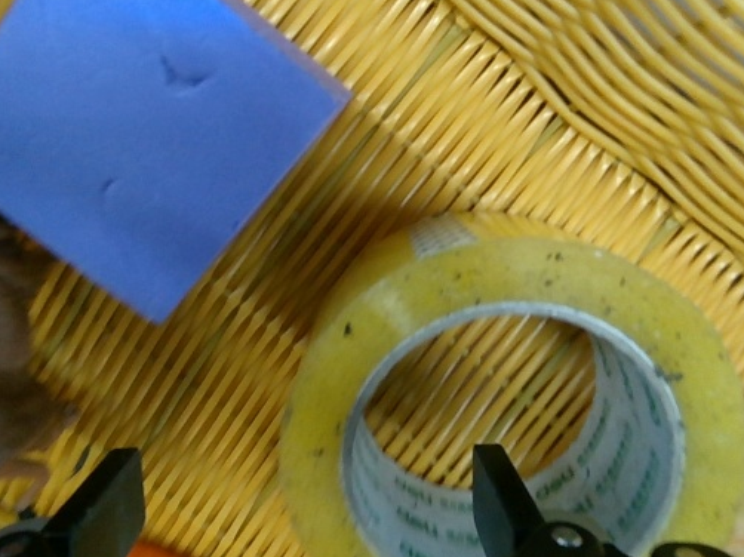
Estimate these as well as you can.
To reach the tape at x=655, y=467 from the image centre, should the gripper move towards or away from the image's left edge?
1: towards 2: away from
2
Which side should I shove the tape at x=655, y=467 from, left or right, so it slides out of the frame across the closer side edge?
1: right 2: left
2
